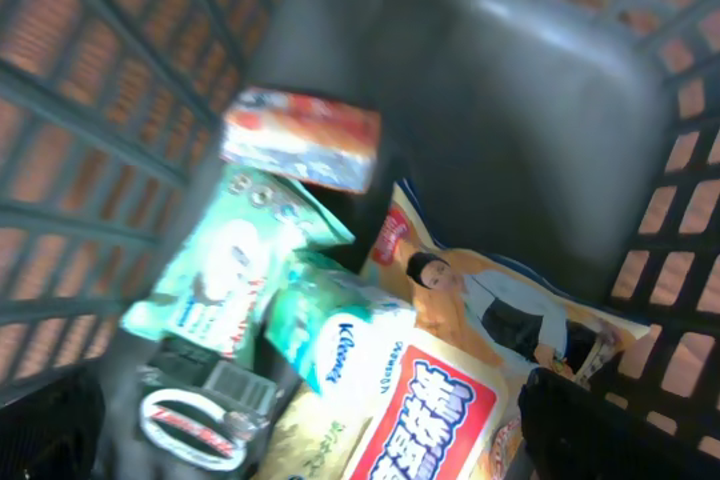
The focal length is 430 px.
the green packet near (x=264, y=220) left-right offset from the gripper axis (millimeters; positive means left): +21
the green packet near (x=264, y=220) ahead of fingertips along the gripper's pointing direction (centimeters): 12.7
